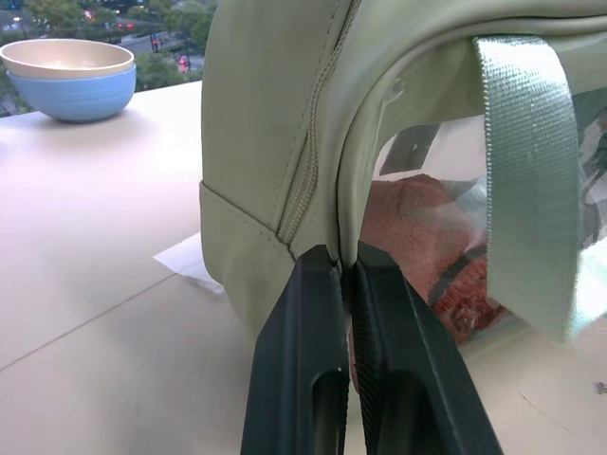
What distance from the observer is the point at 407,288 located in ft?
0.241

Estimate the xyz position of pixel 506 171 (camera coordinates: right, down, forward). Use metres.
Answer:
(0.045, -0.013, 0.082)

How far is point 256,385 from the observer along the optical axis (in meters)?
0.062

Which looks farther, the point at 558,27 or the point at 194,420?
the point at 194,420

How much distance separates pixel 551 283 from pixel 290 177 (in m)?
0.077

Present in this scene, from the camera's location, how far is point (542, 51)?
8.0cm

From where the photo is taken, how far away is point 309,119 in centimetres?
10.3

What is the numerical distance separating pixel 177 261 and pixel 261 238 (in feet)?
0.422

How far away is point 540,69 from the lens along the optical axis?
7.9 cm

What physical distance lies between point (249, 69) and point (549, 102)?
0.284 ft

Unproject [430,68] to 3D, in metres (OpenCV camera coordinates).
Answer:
(0.028, -0.035, 0.081)

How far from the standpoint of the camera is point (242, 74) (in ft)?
0.412

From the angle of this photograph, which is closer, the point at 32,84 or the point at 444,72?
the point at 444,72

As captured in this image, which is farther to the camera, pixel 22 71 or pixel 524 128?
pixel 22 71

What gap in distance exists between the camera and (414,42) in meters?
0.074

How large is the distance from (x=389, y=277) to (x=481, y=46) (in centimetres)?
5.2

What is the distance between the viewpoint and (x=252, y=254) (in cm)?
14.7

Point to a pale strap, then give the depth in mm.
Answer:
(526, 179), 82 mm
